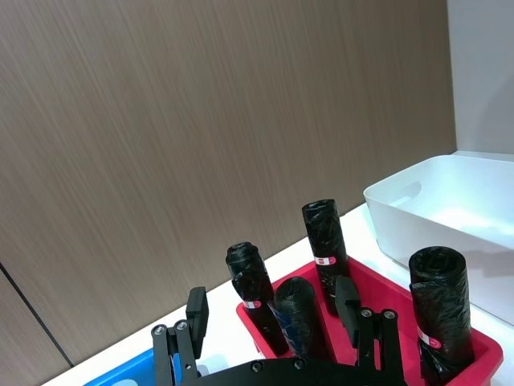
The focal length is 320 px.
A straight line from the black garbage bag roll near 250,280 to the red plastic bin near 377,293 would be 16.8 cm long.
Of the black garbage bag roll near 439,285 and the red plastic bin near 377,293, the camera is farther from the red plastic bin.
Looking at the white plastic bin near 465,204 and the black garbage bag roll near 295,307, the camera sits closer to the black garbage bag roll.
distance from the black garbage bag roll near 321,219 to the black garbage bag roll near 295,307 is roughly 16.1 cm
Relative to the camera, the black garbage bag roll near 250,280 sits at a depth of 36.7 cm.
